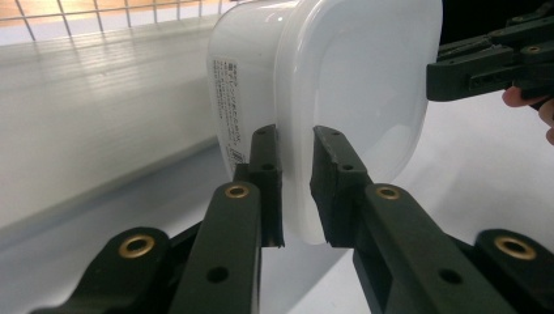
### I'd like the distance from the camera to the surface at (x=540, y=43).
15.7 centimetres

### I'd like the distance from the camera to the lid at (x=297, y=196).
12.8 centimetres

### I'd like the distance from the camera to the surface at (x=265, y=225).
8.4 centimetres

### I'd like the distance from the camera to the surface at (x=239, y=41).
12.9 centimetres

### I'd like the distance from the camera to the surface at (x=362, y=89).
15.9 centimetres

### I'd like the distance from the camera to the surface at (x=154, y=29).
28.2 centimetres

